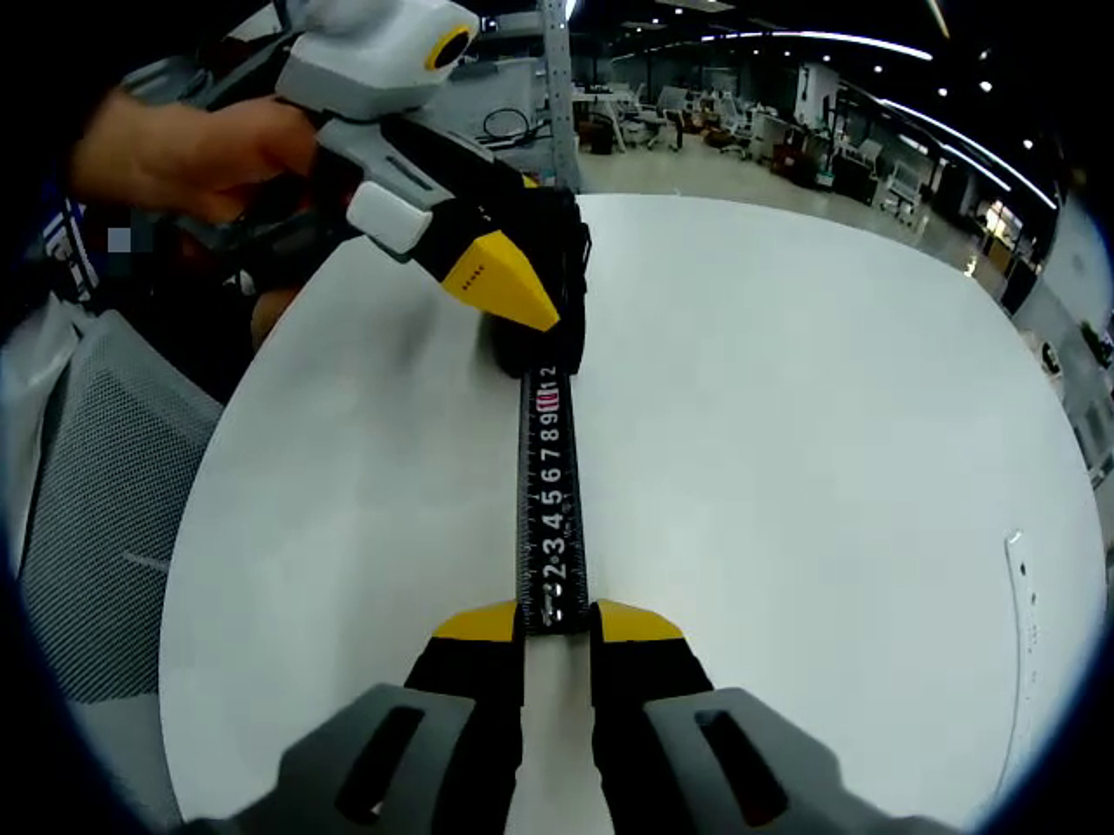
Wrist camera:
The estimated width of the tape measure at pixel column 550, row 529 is 2.2 cm.
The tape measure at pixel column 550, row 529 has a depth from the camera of 12.7 cm.
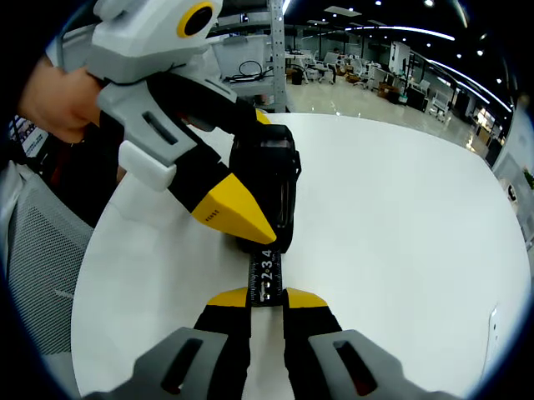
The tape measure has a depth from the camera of 12.6 cm.
